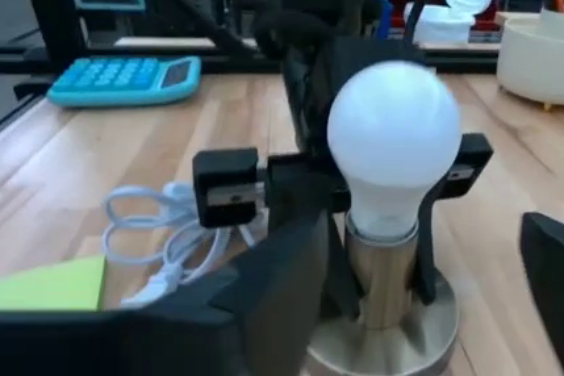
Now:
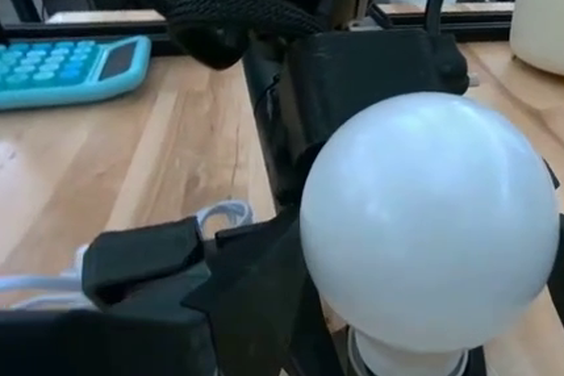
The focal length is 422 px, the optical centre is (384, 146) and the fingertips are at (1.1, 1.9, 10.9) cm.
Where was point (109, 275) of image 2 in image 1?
[208, 169]
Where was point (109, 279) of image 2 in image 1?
[208, 172]
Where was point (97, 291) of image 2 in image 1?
[200, 179]
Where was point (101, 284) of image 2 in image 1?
[204, 174]
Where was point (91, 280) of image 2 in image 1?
[195, 174]
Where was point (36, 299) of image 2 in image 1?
[135, 216]
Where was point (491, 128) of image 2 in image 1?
[435, 83]
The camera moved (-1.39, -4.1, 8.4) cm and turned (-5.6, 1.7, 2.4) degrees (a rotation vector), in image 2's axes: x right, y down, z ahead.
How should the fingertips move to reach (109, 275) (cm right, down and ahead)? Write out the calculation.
Same point in image 1: (208, 169)
Lens distortion: small
Without the rotation = (208, 169) rotated by (5.6, -1.7, -2.4) degrees = (194, 135)
Parallax in y = 135 - 275 = -140 px
Pixels from centre = 135 - 146 = -11 px
Depth = (focal length × move down - pixels from centre × move ahead) / parallax = (422 × (-4.1) - (-11) × 8.4) / (-140) = (-1730.2 - (-92.4)) / (-140) = -1637.8 / (-140) = 11.7 cm
Right of the camera = (x - centre x) × depth / focal length = (109 - 384) × 11.7 / 422 = -7.6 cm
Down from the camera = (y - centre y) × depth / focal length = (275 - 146) × 11.7 / 422 = 3.6 cm
From the fingertips = (right, down, depth) - fingertips = (-7.6, 3.6, 11.7) - (1.1, 1.9, 10.9) = (-8.7, 1.7, 0.8) cm
Between the fingers? no
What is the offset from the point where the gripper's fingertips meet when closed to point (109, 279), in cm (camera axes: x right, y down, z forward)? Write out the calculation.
Same point in image 1: (208, 172)
Lens distortion: small
Without the rotation = (208, 172) rotated by (5.6, -1.7, -2.4) degrees = (194, 138)
Parallax in y = 138 - 279 = -141 px
Pixels from centre = 138 - 146 = -8 px
Depth = (focal length × move down - pixels from centre × move ahead) / parallax = (422 × (-4.1) - (-8) × 8.4) / (-141) = (-1730.2 - (-67.2)) / (-141) = -1663 / (-141) = 11.8 cm
Right of the camera = (x - centre x) × depth / focal length = (109 - 384) × 11.8 / 422 = -7.7 cm
Down from the camera = (y - centre y) × depth / focal length = (279 - 146) × 11.8 / 422 = 3.7 cm
From the fingertips = (right, down, depth) - fingertips = (-7.7, 3.7, 11.8) - (1.1, 1.9, 10.9) = (-8.8, 1.8, 0.9) cm
Between the fingers? no
